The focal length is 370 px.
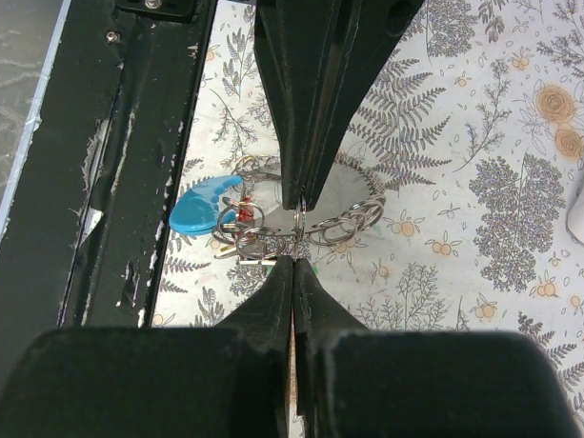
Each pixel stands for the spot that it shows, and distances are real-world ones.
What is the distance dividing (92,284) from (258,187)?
0.150 m

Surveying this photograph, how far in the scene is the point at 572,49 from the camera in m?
0.365

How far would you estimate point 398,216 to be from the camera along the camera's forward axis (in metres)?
0.316

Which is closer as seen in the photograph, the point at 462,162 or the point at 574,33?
the point at 462,162

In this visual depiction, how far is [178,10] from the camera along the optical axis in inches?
13.25

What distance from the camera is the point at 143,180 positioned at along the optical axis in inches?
12.16

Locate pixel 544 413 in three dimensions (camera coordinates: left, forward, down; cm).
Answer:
(-2.0, 2.9, 1.6)

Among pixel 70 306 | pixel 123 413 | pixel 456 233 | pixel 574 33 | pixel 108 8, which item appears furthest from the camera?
pixel 574 33

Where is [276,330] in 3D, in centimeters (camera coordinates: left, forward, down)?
(0.3, 7.8, 2.3)

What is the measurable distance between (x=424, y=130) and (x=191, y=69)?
0.708 ft

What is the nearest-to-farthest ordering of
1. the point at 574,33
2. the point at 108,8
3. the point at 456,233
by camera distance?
the point at 456,233 < the point at 108,8 < the point at 574,33

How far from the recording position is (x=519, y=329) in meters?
0.302

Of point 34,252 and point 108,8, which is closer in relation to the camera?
point 34,252

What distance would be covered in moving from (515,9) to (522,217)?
8.55 inches

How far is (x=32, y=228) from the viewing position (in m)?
0.291

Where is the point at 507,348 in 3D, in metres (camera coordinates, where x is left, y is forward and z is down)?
(-0.019, 0.033, 0.012)

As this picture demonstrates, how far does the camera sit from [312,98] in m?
0.124

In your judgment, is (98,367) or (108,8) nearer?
(98,367)

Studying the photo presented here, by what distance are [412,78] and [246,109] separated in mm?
157

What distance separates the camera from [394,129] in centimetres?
33.4

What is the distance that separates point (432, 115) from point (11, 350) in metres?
0.391

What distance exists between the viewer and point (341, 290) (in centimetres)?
30.0

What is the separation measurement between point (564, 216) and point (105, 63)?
0.428 m
